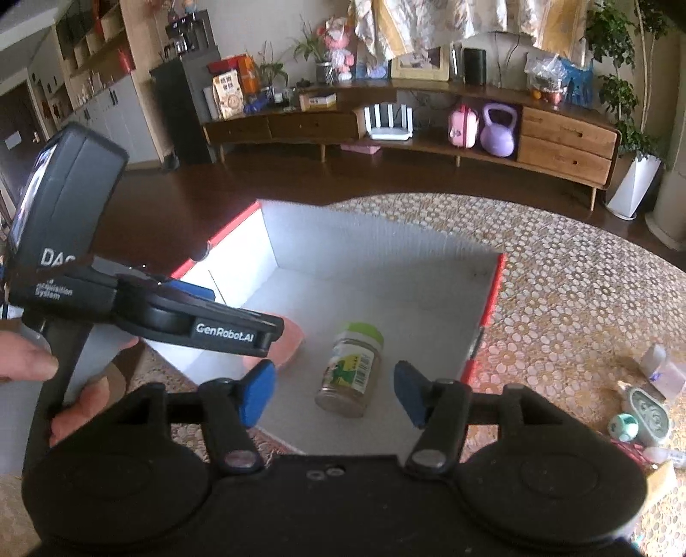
How far away does the spot at pixel (150, 295) sit from the point where this was shot? Answer: Around 4.6 inches.
is the wooden sideboard at (429, 129) closer than 45 inches to the camera
(Y/N) Answer: N
Measure the straight-line distance from the patterned tabletop at (558, 300) to the wooden sideboard at (429, 129). Answer: That's roughly 63.5 inches.
